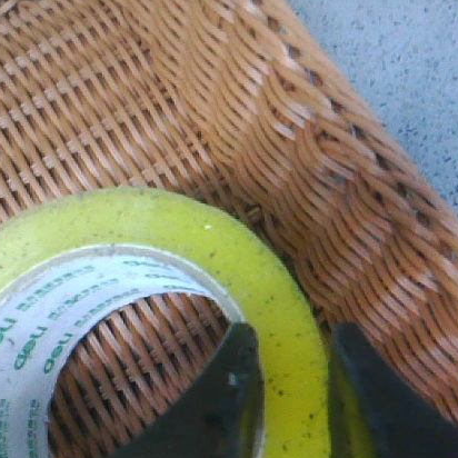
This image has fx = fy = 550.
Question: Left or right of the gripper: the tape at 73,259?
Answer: Left.

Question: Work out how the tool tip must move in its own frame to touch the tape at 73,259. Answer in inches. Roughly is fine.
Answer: Left 2 in, up 1 in, forward 1 in.

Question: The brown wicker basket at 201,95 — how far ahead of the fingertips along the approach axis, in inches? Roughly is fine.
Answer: Approximately 4 in.

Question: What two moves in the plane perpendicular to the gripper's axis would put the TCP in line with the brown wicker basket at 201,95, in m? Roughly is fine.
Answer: Left 0.03 m, up 0.05 m.

